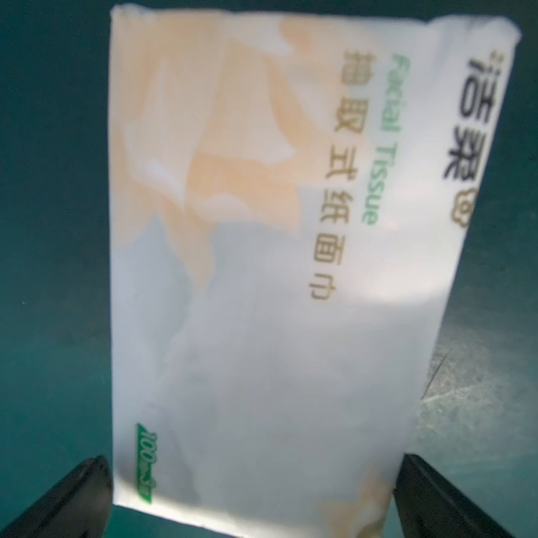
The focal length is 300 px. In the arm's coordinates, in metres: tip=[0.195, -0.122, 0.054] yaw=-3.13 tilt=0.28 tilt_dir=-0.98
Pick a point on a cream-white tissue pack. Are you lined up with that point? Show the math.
Cream-white tissue pack: pixel (301, 135)
Where the gripper would land: (266, 377)
Gap right in the image ≈ 0.013 m
Gap up in the image ≈ 0.084 m
Image right, in the arm's axes = (cos(yaw), sin(yaw)) = (cos(-3.13), sin(-3.13)) = (-1.000, -0.012)
Image up, in the arm's axes = (-sin(yaw), cos(yaw)) = (0.012, -1.000)
Move = gap right × image right + gap up × image up = 0.013 × (-1.000, -0.012) + 0.084 × (0.012, -1.000) = (-0.012, -0.084) m
Goal = tip + move = (0.195, -0.122) + (-0.012, -0.084) = (0.183, -0.206) m
Length of the move = √((-0.012)² + (-0.084)²) = 0.085 m
Lined up (within 0.02 m)? 0.085 ≥ 0.02, so no
